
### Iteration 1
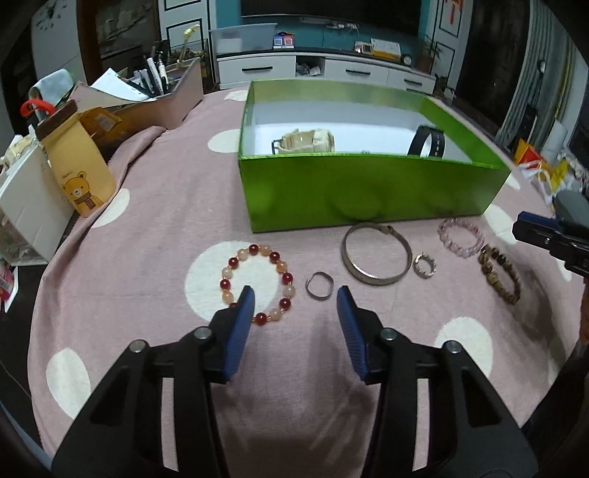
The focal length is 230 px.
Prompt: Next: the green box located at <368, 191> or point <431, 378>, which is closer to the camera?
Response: Point <431, 378>.

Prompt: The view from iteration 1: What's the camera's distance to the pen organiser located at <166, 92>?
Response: 28.9 centimetres.


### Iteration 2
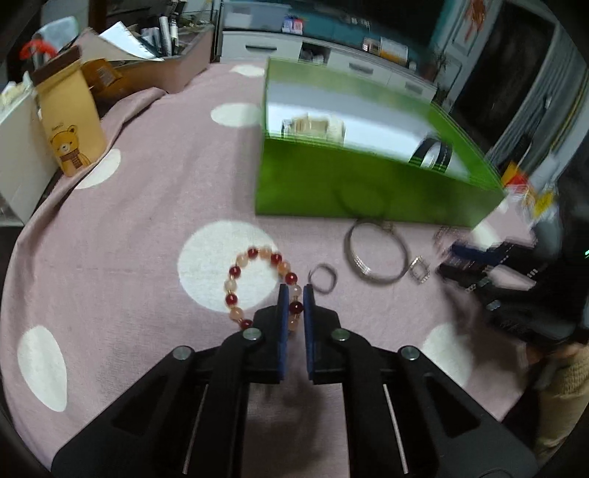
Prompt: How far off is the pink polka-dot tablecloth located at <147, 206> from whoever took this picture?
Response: 15.8 centimetres.

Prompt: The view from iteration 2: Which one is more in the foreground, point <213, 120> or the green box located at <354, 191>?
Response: The green box located at <354, 191>.

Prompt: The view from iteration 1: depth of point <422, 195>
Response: 17.3 centimetres.

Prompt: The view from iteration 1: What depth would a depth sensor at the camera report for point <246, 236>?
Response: 18.5 centimetres.

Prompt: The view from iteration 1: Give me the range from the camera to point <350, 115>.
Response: 30.5 centimetres.

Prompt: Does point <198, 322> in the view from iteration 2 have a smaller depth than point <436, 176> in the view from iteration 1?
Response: Yes.

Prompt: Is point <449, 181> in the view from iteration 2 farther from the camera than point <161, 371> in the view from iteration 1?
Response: Yes.

